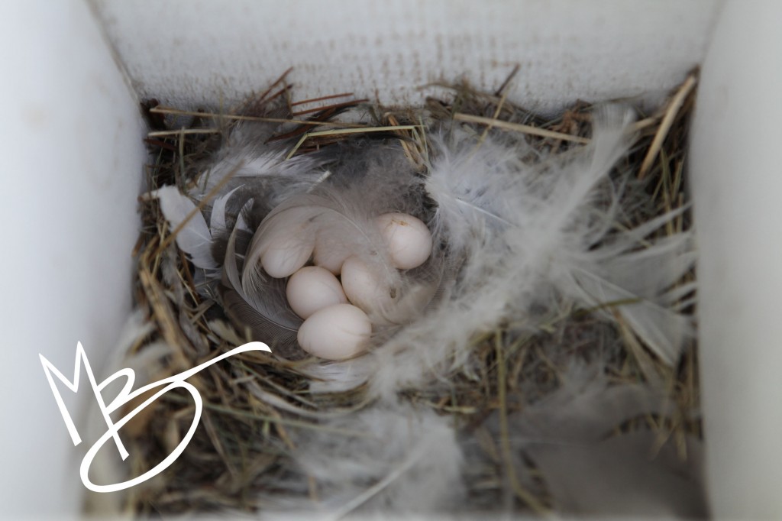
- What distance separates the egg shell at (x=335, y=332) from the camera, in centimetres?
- approximately 26.6 cm
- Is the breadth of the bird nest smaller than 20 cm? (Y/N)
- Y
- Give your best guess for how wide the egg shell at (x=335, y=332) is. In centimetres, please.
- approximately 1.4 cm
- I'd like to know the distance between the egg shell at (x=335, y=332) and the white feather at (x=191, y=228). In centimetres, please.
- approximately 4.7 cm
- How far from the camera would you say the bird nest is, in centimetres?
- approximately 25.8 cm
